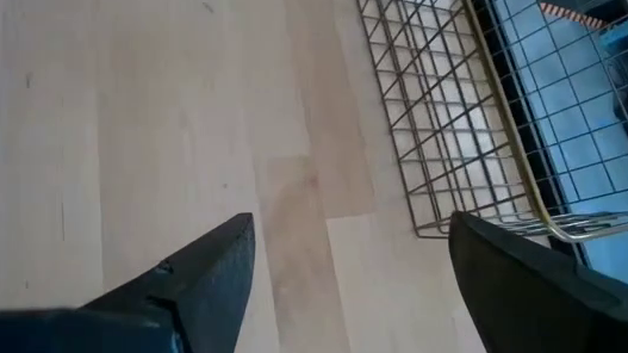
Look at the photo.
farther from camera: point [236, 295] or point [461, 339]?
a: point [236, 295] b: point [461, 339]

b: point [461, 339]

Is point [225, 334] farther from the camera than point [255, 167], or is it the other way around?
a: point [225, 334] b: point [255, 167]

b: point [255, 167]

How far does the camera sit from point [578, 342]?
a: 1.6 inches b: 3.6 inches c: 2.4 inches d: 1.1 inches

c: 2.4 inches

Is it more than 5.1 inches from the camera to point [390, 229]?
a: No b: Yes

b: Yes

